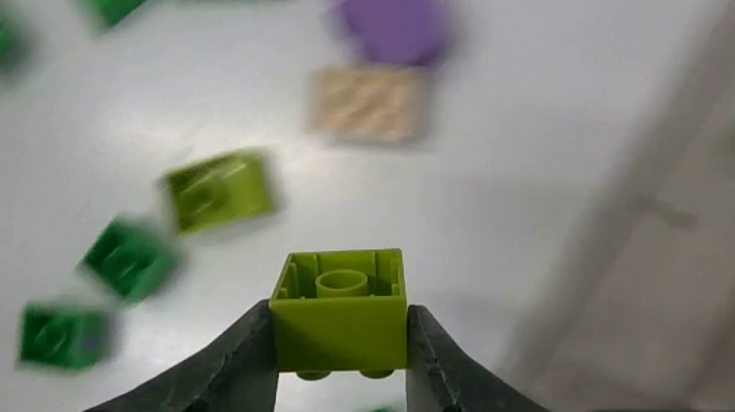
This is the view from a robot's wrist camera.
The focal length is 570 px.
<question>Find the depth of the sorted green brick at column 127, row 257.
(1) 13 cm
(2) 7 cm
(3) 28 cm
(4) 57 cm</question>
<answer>(3)</answer>
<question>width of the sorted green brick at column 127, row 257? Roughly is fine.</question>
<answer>4 cm</answer>
